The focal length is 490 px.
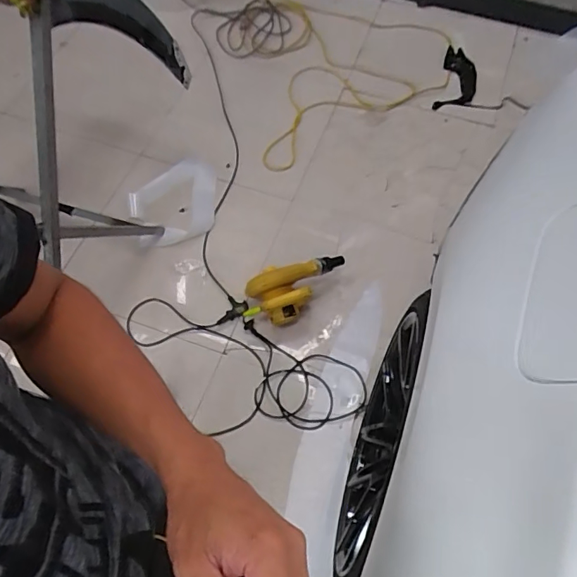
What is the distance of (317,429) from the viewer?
140.2 centimetres

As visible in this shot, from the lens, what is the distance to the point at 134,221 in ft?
5.400

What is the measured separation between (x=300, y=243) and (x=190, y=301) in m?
0.606

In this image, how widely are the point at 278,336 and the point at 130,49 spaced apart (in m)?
1.159

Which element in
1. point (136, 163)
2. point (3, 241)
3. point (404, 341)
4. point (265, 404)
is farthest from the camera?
point (136, 163)

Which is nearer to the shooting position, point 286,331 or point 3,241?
point 3,241

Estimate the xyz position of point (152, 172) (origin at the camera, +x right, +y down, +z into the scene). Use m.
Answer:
(-0.523, -0.447, 1.884)

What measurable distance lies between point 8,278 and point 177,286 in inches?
50.50

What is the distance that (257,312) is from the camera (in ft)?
4.837

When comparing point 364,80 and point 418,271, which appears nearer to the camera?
point 418,271

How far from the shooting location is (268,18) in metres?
2.218

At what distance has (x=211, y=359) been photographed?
1485 millimetres

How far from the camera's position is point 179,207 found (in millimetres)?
1763

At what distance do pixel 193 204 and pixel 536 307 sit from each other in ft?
4.143

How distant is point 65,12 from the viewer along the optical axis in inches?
59.99

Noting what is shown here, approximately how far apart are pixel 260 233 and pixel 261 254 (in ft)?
0.270

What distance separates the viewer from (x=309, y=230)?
6.489 feet

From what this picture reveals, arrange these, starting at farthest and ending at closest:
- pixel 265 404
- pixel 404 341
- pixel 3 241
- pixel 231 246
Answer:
pixel 231 246 → pixel 265 404 → pixel 404 341 → pixel 3 241

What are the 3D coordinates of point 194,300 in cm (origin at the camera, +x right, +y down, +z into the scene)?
(-30.1, 4.0, 156.9)

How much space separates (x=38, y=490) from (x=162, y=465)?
0.232 feet

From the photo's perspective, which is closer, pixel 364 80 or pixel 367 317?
pixel 367 317

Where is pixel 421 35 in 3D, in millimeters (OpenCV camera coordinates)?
(616, -1172, 2263)

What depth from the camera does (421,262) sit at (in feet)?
5.571
